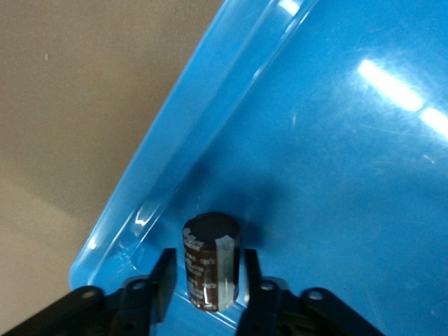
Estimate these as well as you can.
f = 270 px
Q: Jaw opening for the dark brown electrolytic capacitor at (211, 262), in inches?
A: About 1.0 in.
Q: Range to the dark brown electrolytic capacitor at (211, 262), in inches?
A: About 4.9 in.
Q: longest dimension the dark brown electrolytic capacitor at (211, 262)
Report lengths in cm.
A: About 4.9 cm.
